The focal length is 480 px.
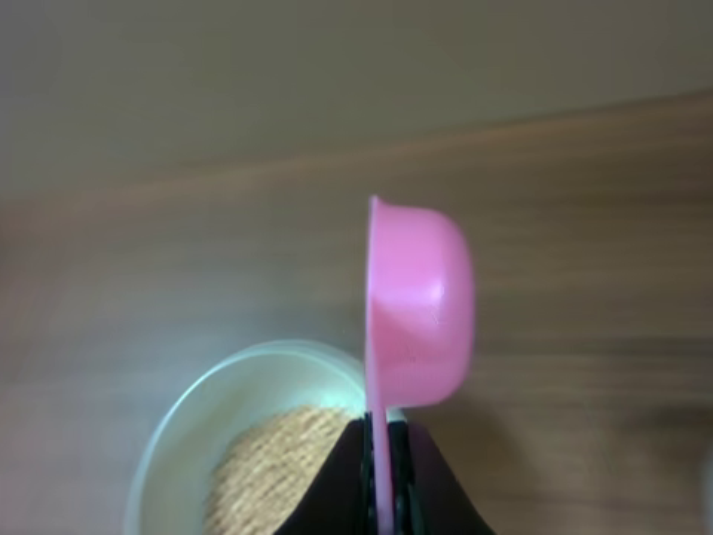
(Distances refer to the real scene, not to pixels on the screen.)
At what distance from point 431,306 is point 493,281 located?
26.3 cm

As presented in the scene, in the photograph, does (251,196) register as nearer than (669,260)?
No

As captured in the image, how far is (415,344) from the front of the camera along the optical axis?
5.55 inches

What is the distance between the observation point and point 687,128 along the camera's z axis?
38.9 cm

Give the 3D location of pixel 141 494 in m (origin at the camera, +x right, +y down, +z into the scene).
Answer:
(-0.126, 0.134, 0.291)

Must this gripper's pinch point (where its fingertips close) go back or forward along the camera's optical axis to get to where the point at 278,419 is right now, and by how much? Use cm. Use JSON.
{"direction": "forward", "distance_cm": 24.7}

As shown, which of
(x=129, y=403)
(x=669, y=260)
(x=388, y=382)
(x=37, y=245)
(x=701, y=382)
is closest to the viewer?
(x=388, y=382)

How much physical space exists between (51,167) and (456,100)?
490mm

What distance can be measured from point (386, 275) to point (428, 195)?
320 millimetres

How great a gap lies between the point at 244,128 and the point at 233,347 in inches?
8.91

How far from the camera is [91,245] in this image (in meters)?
0.574

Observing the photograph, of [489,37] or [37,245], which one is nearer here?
[489,37]

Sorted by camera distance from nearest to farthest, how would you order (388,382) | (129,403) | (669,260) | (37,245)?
(388,382)
(669,260)
(129,403)
(37,245)

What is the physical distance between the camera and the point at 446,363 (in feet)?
0.477

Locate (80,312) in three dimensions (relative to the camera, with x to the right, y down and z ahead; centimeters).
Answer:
(-29.2, 4.8, 52.9)

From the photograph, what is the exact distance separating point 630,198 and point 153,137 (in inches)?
18.84

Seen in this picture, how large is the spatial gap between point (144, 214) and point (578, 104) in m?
0.477

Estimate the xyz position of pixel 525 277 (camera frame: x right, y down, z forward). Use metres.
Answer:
(0.136, 0.008, 0.379)

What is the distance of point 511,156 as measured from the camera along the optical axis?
1.431 feet

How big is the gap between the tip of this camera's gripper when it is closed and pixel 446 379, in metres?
0.059

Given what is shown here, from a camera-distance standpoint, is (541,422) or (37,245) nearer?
(541,422)

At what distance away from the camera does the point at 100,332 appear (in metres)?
0.505

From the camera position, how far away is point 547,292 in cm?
36.7

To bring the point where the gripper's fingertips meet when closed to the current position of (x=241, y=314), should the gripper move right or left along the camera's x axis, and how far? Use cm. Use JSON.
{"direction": "left", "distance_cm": 11.2}

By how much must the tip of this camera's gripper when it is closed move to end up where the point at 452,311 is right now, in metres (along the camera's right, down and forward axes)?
(0.023, -0.022, 0.047)

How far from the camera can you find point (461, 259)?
0.150 meters

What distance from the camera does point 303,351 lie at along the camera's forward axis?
0.300 m
